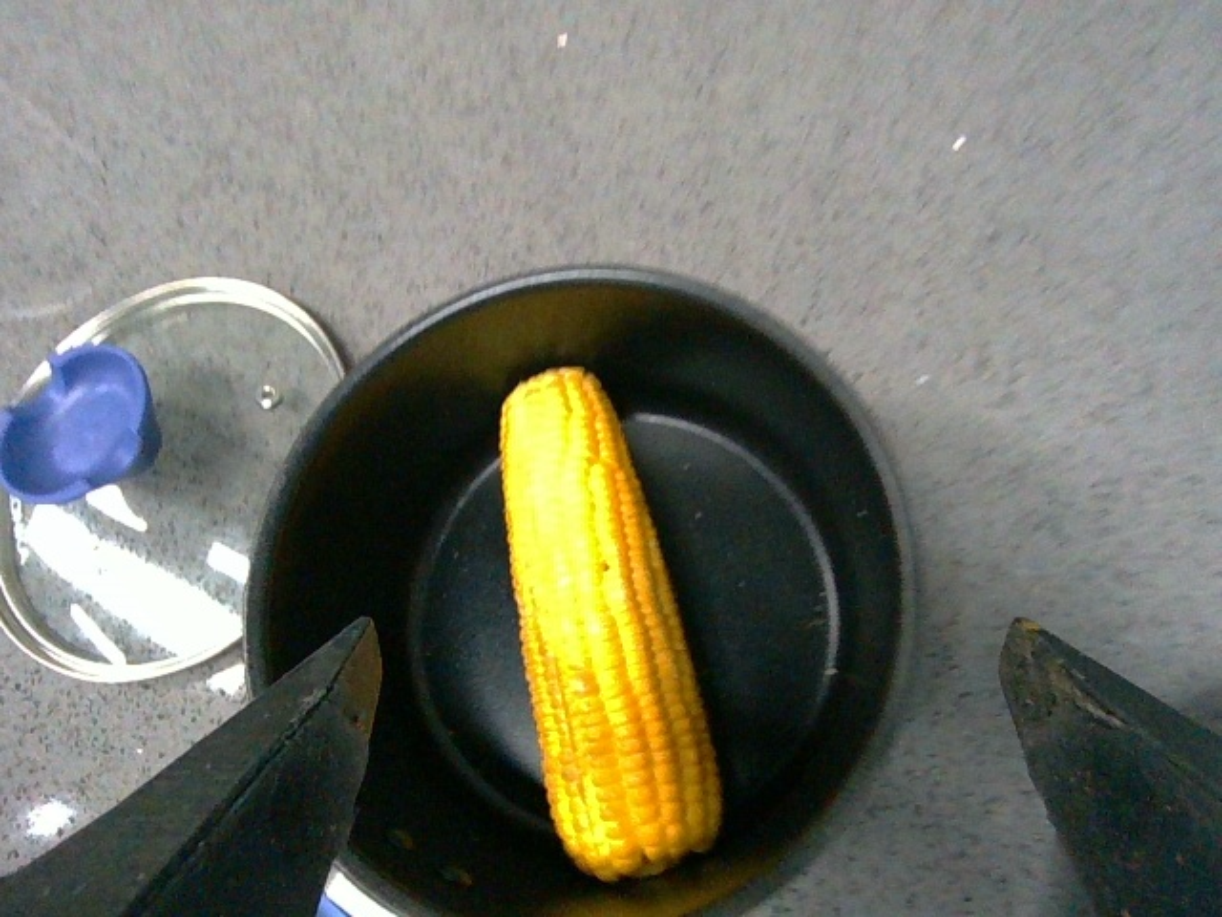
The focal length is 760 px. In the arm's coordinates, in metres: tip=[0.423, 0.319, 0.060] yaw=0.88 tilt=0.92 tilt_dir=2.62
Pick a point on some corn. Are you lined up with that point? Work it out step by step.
Corn: pixel (631, 765)
Going straight down, the gripper lands at: (734, 716)
Error right in the image ≈ -0.026 m
Error up in the image ≈ -0.015 m
Image right, in the arm's axes = (cos(yaw), sin(yaw)) = (cos(0.88), sin(0.88)) = (0.637, 0.771)
Image up, in the arm's axes = (-sin(yaw), cos(yaw)) = (-0.771, 0.637)
Move = error right · image right + error up · image up = -0.026 · (0.637, 0.771) + (-0.015) · (-0.771, 0.637) = (-0.005, -0.030) m
New position = tip + move = (0.423, 0.319) + (-0.005, -0.030) = (0.418, 0.289) m
Distance to move = √((-0.005)² + (-0.030)²) = 0.030 m
Lined up (within 0.02 m)? 0.030 ≥ 0.02, so no
